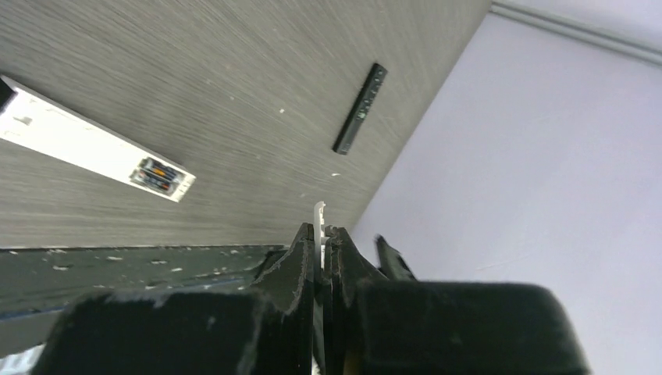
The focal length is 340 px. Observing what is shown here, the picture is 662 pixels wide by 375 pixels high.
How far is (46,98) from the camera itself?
197 millimetres

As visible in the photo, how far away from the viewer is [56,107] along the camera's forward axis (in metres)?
0.197

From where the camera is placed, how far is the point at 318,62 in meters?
0.410

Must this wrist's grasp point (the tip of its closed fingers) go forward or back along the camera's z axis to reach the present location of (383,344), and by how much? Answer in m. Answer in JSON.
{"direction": "back", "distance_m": 0.119}

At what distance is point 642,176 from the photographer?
707 mm

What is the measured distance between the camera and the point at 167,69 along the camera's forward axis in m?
0.263

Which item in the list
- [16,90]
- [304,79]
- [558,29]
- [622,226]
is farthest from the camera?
[558,29]

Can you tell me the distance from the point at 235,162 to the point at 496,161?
66.9cm

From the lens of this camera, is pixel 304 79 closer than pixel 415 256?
Yes

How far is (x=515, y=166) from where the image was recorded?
79.6cm

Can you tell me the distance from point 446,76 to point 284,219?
588 millimetres

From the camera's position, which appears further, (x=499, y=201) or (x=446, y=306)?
(x=499, y=201)

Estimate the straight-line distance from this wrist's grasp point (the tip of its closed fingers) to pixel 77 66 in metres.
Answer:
0.197

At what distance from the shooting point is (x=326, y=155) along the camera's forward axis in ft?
1.820

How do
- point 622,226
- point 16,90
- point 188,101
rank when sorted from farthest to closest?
point 622,226
point 188,101
point 16,90

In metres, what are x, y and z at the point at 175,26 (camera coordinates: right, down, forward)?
(-0.117, -0.121, 0.251)

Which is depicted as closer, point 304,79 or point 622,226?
point 304,79

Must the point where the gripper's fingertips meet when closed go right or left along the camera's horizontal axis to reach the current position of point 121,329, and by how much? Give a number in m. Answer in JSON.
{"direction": "left", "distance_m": 0.016}

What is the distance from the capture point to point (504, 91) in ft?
2.718

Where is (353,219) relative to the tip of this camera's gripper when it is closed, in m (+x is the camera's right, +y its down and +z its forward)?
(0.059, 0.059, 0.691)

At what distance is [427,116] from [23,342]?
2.792ft

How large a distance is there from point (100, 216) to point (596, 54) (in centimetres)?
100.2

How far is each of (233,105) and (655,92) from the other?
0.893m

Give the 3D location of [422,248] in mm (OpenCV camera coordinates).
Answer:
(231, 153, 848)

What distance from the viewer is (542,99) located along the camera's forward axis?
79.7 cm

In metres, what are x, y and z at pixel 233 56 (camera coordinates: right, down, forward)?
(-0.089, -0.120, 0.306)

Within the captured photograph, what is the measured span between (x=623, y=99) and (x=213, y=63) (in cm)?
87.7
